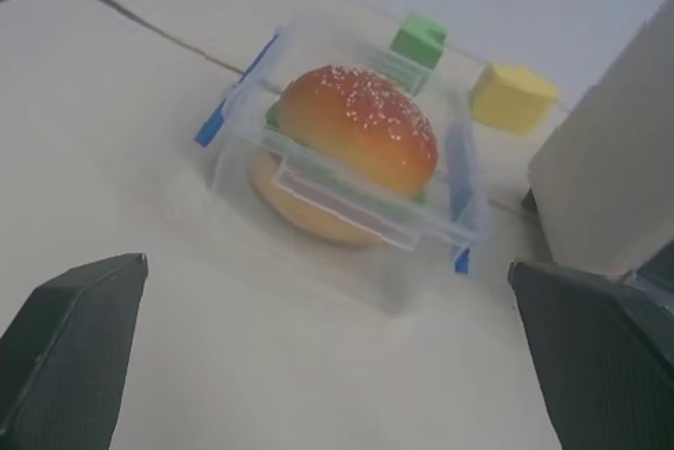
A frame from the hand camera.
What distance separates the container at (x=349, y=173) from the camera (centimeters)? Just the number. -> 26.3
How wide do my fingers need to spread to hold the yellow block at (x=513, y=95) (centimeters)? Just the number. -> 7.4
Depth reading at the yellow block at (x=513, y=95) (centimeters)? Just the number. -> 49.3
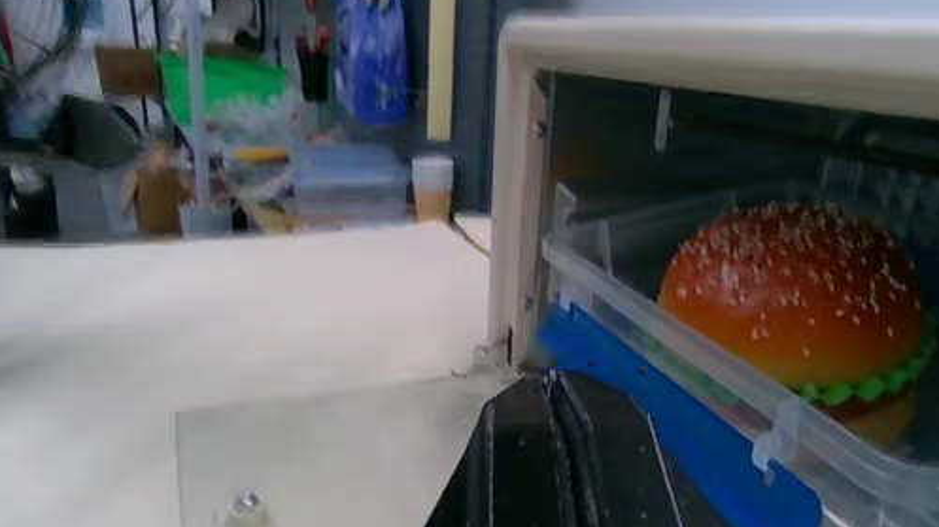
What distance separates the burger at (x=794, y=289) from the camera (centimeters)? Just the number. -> 25.4
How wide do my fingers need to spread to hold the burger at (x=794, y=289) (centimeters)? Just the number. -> 9.4
